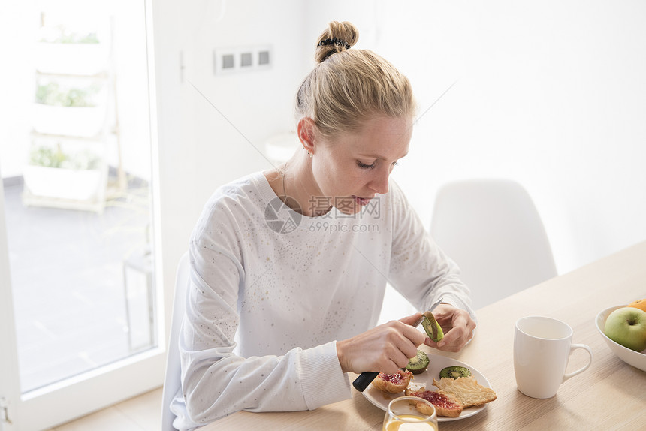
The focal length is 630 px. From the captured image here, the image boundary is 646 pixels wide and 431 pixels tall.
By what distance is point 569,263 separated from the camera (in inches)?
77.9

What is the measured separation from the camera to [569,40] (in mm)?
1852

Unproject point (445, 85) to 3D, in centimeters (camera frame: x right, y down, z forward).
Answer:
(42, -45, 216)

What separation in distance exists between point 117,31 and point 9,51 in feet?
1.12

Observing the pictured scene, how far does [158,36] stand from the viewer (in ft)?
6.73

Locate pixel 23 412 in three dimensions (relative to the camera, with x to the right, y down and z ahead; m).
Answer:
(-0.94, 0.62, 1.98)

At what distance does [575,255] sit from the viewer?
1960mm

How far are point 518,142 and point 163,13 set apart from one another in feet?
4.01

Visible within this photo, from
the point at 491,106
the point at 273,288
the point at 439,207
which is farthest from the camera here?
the point at 491,106

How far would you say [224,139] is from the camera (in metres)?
2.35

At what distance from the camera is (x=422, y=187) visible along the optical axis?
7.66ft

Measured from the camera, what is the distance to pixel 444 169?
7.38 feet

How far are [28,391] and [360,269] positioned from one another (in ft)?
4.34

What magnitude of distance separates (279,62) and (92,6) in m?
0.78

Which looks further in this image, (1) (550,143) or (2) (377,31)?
(2) (377,31)

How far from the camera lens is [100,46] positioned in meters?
2.01

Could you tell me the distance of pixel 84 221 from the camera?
2.10 m

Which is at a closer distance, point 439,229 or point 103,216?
point 439,229

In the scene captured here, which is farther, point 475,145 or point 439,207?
point 475,145

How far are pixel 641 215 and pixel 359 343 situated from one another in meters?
1.21

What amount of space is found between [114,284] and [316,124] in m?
1.37

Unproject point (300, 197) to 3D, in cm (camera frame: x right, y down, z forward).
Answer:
(-4, -3, 124)

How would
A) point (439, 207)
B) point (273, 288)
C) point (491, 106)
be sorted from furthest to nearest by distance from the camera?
point (491, 106) → point (439, 207) → point (273, 288)
